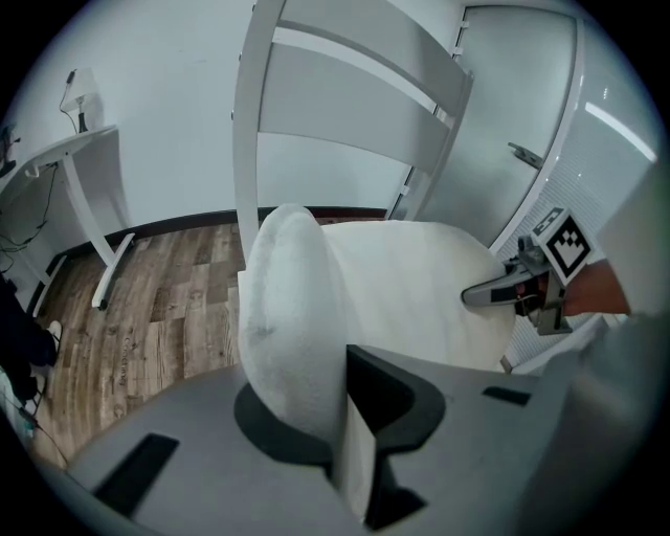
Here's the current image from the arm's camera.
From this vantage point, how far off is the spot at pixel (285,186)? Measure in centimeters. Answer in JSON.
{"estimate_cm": 104.0}
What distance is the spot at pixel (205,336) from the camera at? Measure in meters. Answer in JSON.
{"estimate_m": 0.508}
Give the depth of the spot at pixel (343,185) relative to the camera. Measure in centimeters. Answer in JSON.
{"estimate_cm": 121.3}
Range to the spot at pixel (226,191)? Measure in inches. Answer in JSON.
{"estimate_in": 34.6}
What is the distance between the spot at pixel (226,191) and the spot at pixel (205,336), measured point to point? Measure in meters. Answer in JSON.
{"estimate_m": 0.899}
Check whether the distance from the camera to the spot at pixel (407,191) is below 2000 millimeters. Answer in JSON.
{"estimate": true}
